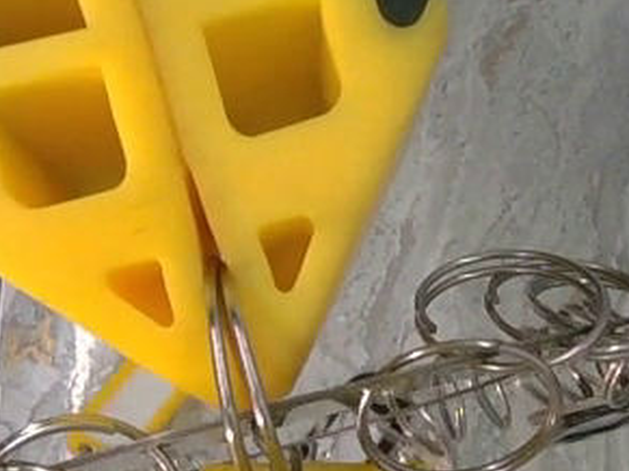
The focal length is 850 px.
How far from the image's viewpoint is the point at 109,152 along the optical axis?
82 millimetres

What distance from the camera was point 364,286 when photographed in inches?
10.46

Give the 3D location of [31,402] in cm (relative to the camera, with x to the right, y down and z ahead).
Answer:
(-8.6, 5.1, 25.8)

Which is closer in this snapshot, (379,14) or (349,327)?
(379,14)

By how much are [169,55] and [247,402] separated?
0.03 m

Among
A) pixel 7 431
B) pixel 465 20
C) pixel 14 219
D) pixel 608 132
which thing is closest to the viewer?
pixel 14 219

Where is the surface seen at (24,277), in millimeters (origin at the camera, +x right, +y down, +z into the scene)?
(-25, 4, 73)

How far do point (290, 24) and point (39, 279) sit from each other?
1.22 inches

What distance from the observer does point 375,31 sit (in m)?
0.07

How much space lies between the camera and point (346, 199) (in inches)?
2.98

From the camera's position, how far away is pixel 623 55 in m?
0.29

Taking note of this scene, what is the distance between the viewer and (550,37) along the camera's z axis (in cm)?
29.9

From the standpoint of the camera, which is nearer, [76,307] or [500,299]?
[76,307]

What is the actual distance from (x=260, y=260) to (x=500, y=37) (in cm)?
24.8

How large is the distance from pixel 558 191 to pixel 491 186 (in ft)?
0.07

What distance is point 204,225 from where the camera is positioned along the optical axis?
7.7 centimetres

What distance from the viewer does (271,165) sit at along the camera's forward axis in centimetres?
7.4

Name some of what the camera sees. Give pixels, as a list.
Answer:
- keyring (228,392)
